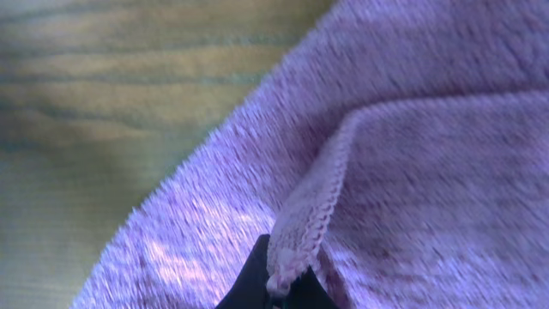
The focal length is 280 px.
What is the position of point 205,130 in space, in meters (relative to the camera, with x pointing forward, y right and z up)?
(0.117, -0.028, 0.009)

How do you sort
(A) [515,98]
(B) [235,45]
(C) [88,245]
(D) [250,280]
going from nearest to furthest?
(D) [250,280] < (A) [515,98] < (B) [235,45] < (C) [88,245]

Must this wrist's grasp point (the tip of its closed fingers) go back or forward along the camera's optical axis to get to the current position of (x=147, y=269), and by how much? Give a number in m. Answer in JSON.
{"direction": "forward", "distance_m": 0.025}

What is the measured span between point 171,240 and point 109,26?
9.6cm

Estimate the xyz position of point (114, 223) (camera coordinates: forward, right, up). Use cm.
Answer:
(13.8, -7.9, -3.5)

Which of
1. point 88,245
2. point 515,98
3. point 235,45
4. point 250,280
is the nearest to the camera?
point 250,280

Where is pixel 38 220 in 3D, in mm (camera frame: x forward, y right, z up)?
(151, -128, -37)

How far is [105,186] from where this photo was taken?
0.136 meters

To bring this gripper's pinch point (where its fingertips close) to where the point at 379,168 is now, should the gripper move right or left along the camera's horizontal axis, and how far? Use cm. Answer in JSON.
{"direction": "right", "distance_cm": 3.7}

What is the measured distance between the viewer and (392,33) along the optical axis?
0.090 meters

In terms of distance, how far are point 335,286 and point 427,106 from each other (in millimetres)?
72

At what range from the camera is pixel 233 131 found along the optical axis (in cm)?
10.7

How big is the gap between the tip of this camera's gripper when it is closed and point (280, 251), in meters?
0.020

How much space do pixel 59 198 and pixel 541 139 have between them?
0.670ft

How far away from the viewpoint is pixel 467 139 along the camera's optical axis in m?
0.088

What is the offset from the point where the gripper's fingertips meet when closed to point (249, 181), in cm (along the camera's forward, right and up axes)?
(1.1, -0.8, 2.4)

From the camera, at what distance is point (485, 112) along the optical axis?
3.36 inches

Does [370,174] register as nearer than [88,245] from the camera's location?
Yes

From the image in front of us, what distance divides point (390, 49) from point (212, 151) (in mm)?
74

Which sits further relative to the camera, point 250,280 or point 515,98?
point 515,98

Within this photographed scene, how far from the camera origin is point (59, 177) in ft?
0.465

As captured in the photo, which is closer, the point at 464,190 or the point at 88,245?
the point at 464,190

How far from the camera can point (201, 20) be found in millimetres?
110

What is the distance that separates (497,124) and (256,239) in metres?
0.090

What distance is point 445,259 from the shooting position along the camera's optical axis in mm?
96

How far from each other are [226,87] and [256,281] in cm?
7.6

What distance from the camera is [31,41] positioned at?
5.17 inches
